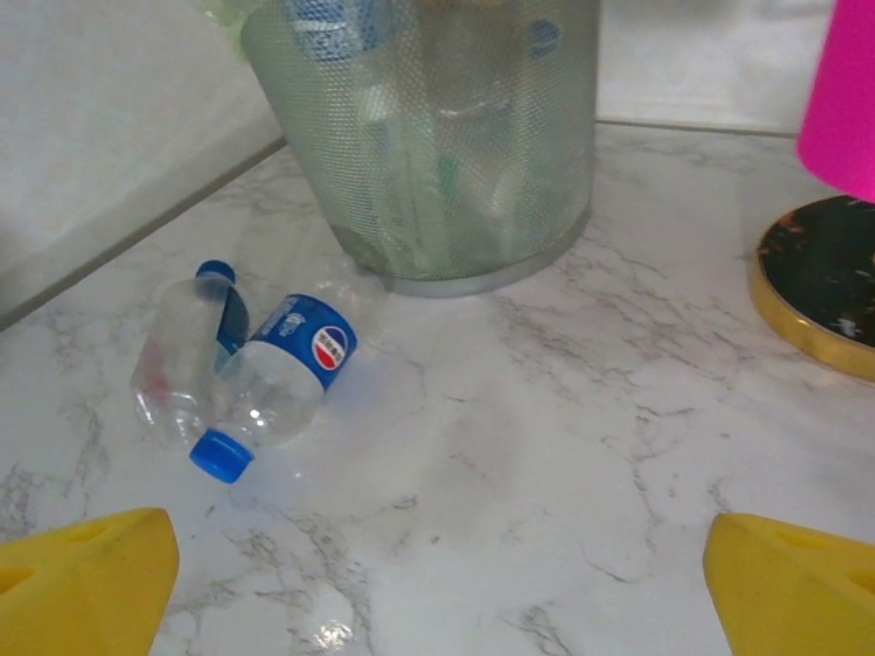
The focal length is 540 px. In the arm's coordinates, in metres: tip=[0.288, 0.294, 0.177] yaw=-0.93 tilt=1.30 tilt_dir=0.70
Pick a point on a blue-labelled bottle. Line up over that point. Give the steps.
Blue-labelled bottle: pixel (198, 328)
Going straight down, the gripper lands: below the image
Offset right in the image ≈ -0.191 m
Offset up in the image ≈ 0.227 m
Image right, in the arm's axes = (cos(yaw), sin(yaw)) = (cos(-0.93), sin(-0.93)) = (0.598, -0.802)
Image up, in the arm's axes = (-sin(yaw), cos(yaw)) = (0.802, 0.598)
Move = offset right * image right + offset up * image up = -0.191 * (0.598, -0.802) + 0.227 * (0.802, 0.598) = (0.068, 0.289) m
New position = tip + move = (0.288, 0.294) + (0.068, 0.289) = (0.356, 0.583) m
Distance to move = sqrt(0.068^2 + 0.289^2) = 0.297 m
Lined up already (within 0.02 m)? 0.297 >= 0.02, so no
